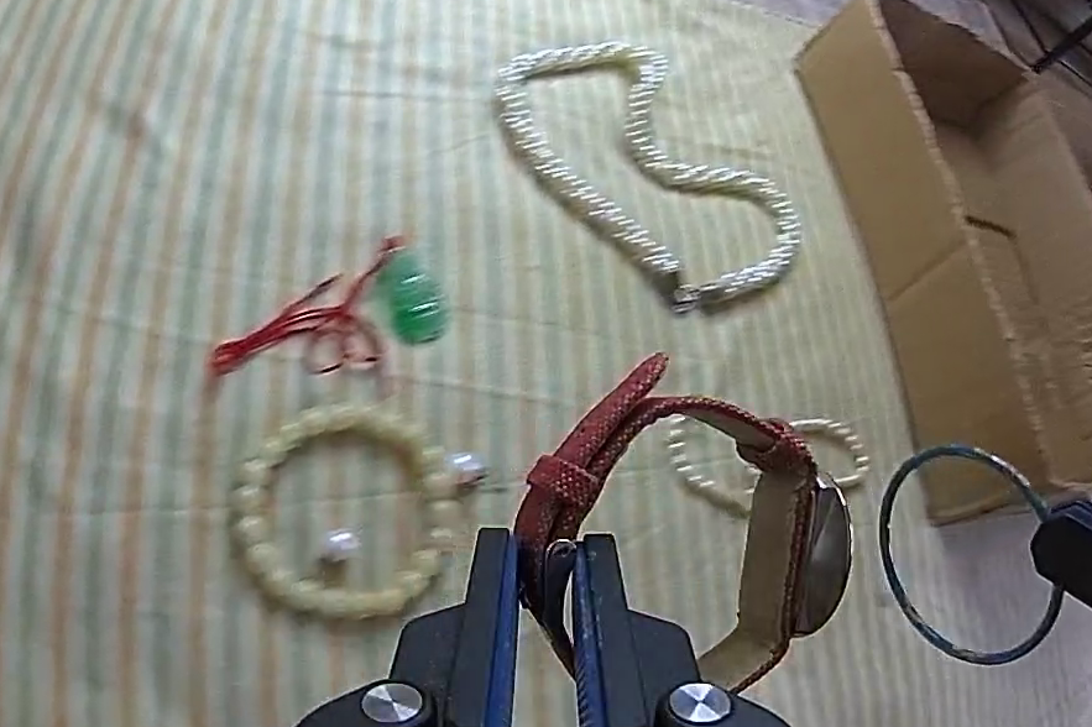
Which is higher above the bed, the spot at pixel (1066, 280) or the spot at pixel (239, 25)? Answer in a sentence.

Of the spot at pixel (1066, 280) and the spot at pixel (239, 25), the spot at pixel (1066, 280) is higher.

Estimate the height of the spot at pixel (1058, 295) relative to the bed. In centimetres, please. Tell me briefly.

The spot at pixel (1058, 295) is 2.1 cm above the bed.

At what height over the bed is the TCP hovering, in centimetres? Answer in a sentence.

To bring its tips level with the bed, the hand must descend 7.9 cm.

